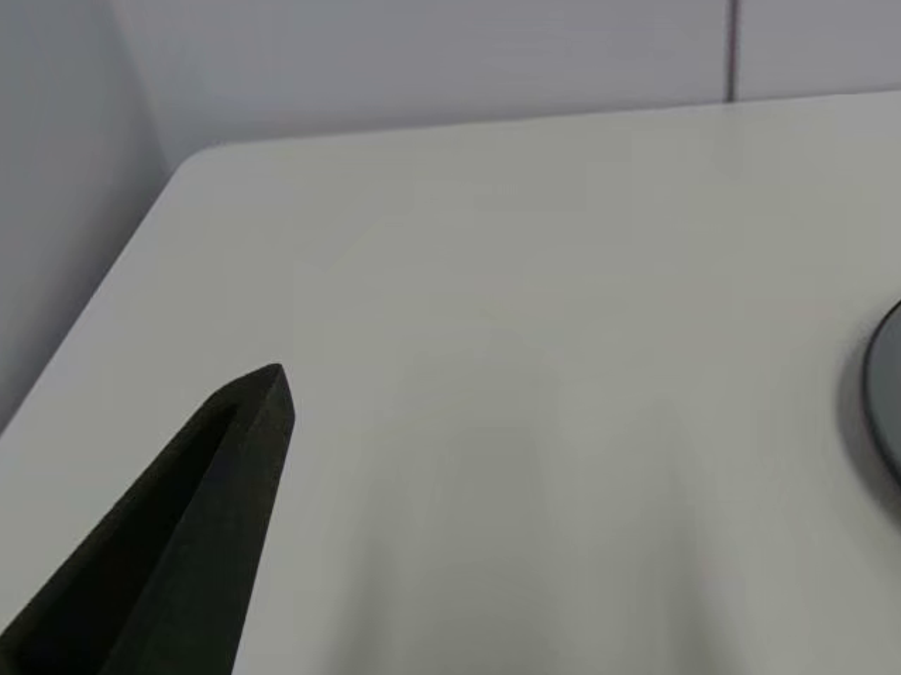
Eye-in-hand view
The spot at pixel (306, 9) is 8.3cm above the table.
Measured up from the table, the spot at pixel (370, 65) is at 4.4cm.
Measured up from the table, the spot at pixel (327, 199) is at 0.0cm.
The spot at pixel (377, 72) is 4.0cm above the table.
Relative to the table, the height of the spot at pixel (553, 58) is 3.9cm.
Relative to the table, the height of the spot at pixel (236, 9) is 8.7cm.
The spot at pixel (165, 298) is 0.0cm above the table.
